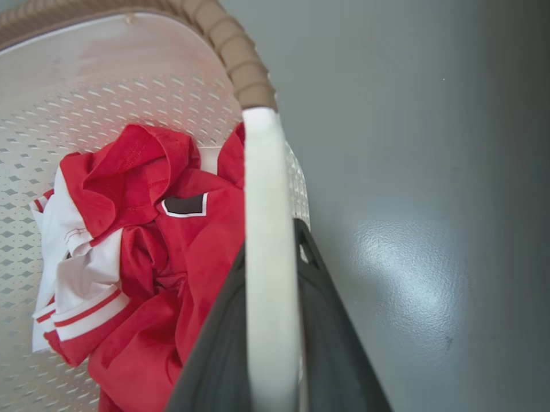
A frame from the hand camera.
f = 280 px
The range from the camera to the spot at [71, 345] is sixteen centimetres.
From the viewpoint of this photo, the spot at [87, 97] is eighteen centimetres away.
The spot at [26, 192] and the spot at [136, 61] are sixteen centimetres apart.
